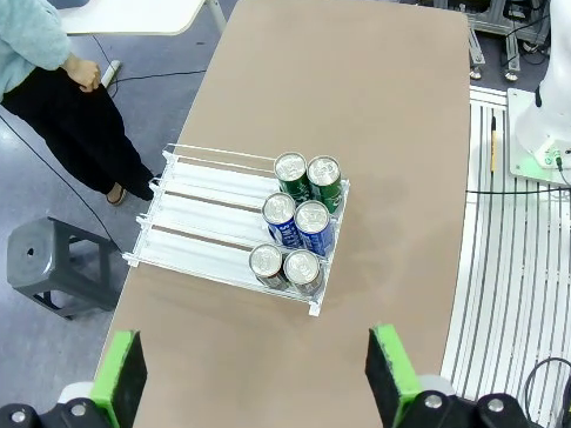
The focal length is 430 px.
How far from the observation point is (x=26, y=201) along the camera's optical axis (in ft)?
6.55

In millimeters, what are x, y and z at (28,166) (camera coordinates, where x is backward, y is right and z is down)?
(-2088, -1457, -266)

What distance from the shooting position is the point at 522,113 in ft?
2.85

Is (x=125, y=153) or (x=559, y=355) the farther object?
(x=125, y=153)

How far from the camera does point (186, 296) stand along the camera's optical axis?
746mm

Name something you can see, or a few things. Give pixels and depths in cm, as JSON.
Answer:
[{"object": "cans", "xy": [302, 225], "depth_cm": 61.3}]

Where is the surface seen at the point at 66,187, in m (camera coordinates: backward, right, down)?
(-1.988, -1.134, -0.134)

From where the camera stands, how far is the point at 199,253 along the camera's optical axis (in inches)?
30.26

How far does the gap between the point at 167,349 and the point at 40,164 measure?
186.8cm

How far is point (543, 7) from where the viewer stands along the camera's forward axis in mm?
1675

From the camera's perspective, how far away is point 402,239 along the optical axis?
2.390 ft

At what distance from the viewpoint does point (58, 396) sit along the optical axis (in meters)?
1.56

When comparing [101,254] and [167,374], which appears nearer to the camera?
[167,374]

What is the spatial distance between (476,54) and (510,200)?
1231mm

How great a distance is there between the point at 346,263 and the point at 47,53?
0.88 m

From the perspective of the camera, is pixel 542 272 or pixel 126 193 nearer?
pixel 542 272

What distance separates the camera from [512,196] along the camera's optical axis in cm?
85.9

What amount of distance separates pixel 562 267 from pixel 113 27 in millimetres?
1327
